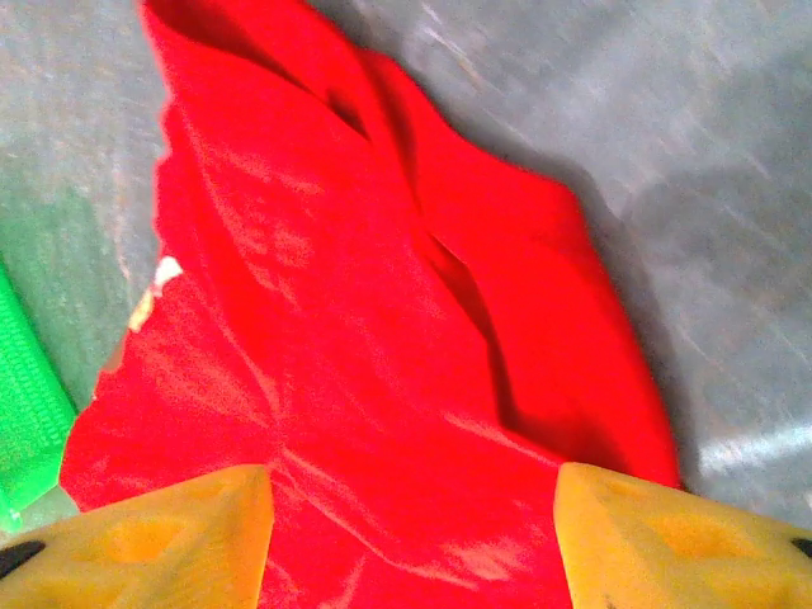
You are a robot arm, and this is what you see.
- Sighting down the gripper, is the cloth located at 327,360 within 4 cm of that line? True or false?
- false
- I need the approach-axis distance from the fingertips to the cloth located at 327,360.
- 12.9 cm
